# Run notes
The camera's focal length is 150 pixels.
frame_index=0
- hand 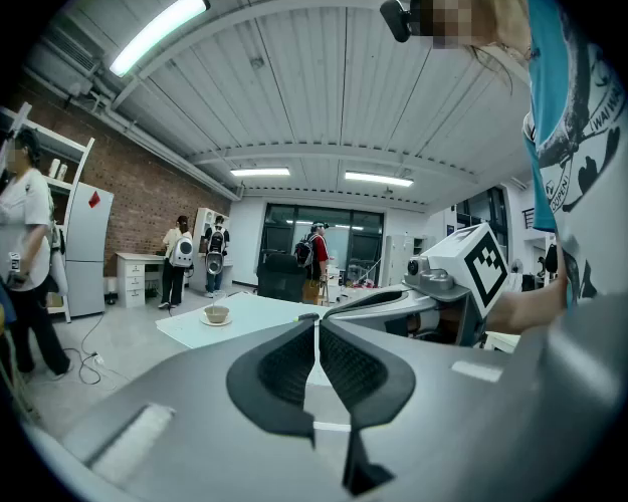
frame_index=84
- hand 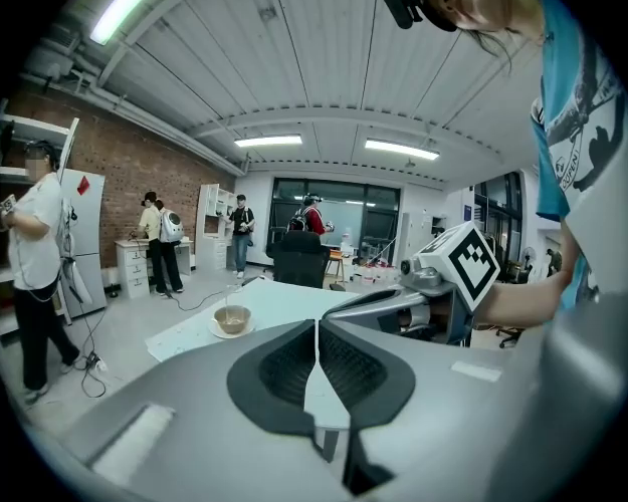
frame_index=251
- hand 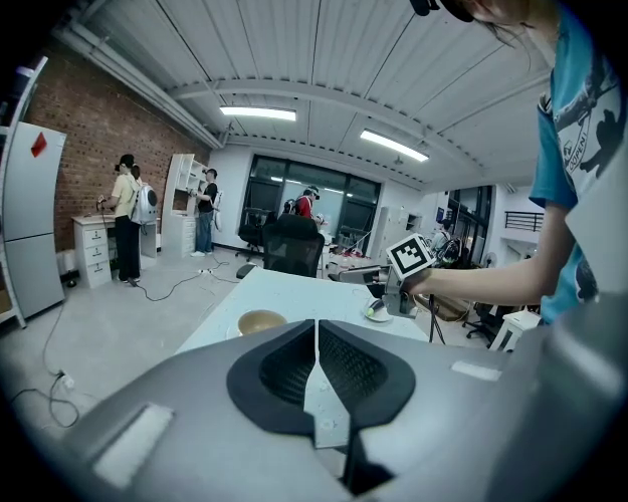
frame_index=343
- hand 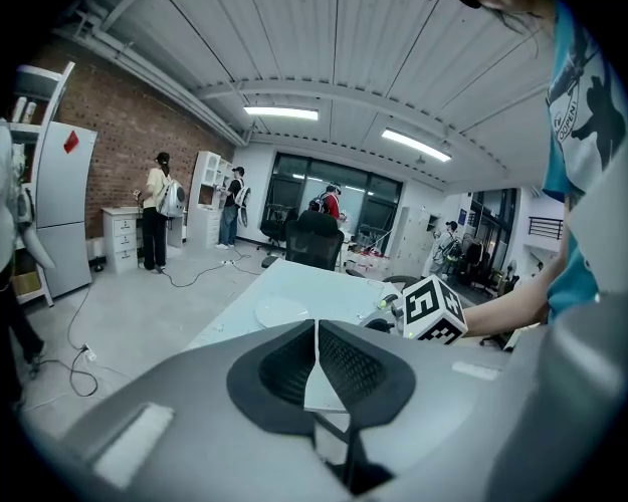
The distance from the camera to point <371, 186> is 3.71 m.
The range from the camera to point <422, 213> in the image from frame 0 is 3.72 m.
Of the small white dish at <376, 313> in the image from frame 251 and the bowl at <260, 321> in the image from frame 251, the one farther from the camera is the small white dish.
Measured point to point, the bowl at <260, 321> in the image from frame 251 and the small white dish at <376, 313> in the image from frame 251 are 0.43 m apart.
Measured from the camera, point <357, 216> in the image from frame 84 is 3.89 m away.
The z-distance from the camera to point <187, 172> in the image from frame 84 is 2.30 m.
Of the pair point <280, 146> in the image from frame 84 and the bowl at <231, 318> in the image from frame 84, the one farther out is point <280, 146> in the image from frame 84.
